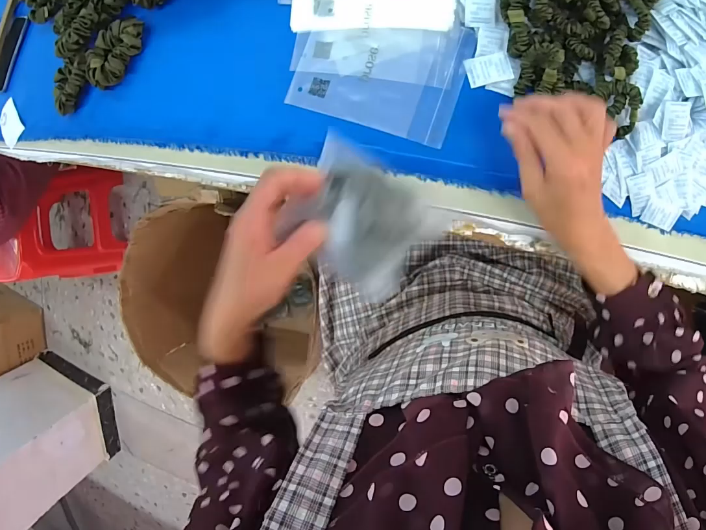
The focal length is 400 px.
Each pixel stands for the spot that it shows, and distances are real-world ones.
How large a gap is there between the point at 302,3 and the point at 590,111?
0.332 meters

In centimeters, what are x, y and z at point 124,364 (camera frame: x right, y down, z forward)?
(-93.1, 40.0, 137.8)

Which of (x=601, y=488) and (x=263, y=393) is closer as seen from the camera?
(x=601, y=488)

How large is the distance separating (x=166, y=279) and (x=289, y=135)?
66.0 cm

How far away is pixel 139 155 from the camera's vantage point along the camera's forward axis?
461mm

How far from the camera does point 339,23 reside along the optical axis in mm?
382

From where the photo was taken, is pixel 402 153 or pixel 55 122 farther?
pixel 55 122

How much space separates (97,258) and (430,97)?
4.160 feet

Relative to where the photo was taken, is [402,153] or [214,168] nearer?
[402,153]

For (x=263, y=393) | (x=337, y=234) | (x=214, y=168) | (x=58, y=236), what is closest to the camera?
(x=337, y=234)

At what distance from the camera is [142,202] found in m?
1.270

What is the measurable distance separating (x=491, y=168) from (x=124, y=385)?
1590mm

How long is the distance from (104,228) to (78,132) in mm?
969

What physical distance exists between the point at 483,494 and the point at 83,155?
24.81 inches

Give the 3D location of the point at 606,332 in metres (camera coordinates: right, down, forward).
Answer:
(0.247, 0.070, 0.332)

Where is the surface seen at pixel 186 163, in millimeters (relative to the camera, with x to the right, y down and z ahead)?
(-207, -120, 447)

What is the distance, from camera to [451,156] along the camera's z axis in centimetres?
38.9

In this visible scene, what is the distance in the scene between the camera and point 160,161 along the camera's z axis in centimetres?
45.5

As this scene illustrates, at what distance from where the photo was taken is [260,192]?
0.310m

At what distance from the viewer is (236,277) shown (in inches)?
12.68

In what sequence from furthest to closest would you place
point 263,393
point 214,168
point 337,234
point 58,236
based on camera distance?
point 58,236
point 214,168
point 263,393
point 337,234

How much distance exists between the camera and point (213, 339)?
1.081ft

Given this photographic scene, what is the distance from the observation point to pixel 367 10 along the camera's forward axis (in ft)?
1.217
